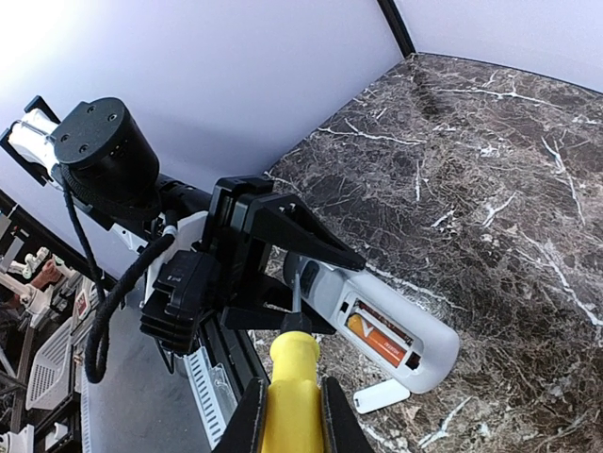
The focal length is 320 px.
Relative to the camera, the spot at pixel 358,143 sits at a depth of 0.609 meters.
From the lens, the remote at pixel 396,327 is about 0.172 meters away.
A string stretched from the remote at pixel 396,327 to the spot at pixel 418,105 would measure 0.547 meters.
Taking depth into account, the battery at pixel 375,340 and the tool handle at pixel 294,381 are 0.107 meters apart.
